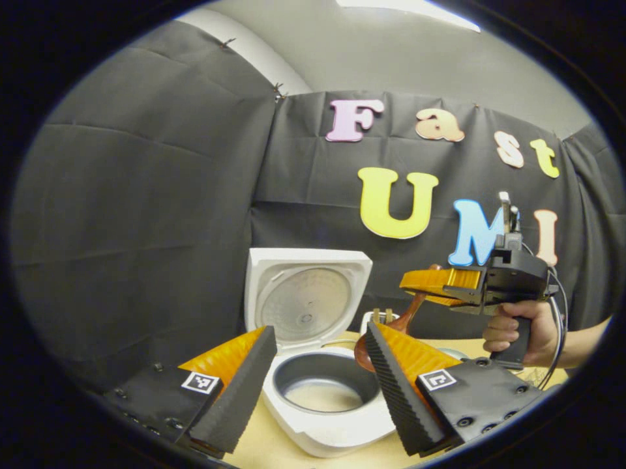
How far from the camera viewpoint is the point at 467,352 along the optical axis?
53.0 centimetres

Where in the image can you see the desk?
(270, 442)

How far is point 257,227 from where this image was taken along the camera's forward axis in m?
1.02

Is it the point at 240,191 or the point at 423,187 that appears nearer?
the point at 423,187

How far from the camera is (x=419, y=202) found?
0.81 meters

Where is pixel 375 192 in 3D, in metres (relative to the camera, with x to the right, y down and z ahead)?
(0.273, -0.211, 0.868)

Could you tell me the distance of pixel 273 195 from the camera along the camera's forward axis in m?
1.01

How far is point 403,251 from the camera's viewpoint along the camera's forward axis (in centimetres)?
82.3

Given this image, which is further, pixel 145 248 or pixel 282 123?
pixel 282 123

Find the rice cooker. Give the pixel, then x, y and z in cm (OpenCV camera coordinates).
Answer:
[323,391], at (2.3, 44.6, 37.7)

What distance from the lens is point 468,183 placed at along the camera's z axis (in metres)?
0.73

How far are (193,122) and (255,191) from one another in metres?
0.53

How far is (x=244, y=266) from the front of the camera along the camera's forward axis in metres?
1.00

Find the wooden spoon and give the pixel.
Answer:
(364,354)

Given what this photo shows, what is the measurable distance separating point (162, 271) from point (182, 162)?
1.496 feet

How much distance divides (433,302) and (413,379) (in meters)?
0.88

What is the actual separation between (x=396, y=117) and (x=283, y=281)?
1054mm

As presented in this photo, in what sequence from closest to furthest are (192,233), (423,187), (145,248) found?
(145,248) < (192,233) < (423,187)

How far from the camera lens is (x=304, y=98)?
1.02 m

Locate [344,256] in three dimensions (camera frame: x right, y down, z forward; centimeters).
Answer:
(5.9, 4.7, 38.0)
